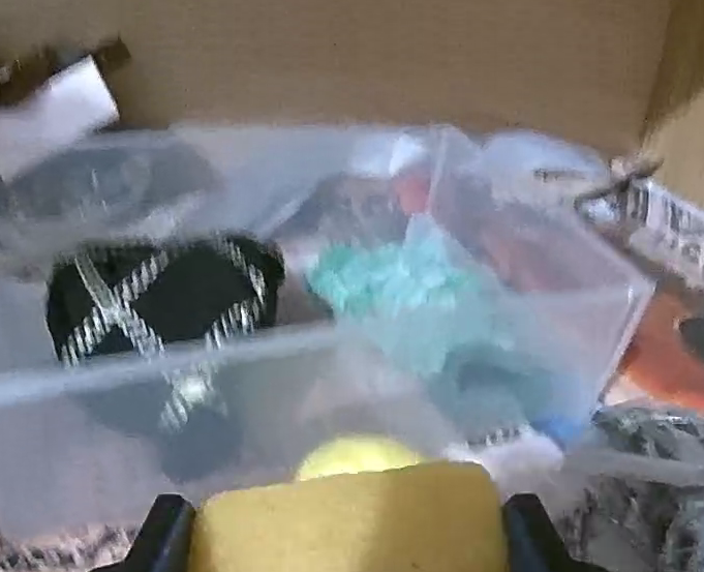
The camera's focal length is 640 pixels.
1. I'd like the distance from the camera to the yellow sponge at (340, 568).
The camera is 0.099 m from the yellow sponge at (340, 568).
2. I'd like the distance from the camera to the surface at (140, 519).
The camera is 0.196 m from the surface at (140, 519).
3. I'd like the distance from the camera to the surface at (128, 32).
The camera is 0.353 m from the surface at (128, 32).
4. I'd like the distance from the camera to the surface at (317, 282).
The camera is 0.297 m from the surface at (317, 282).
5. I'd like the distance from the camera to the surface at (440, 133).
The camera is 0.349 m from the surface at (440, 133).
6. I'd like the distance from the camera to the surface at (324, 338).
The camera is 0.178 m from the surface at (324, 338).
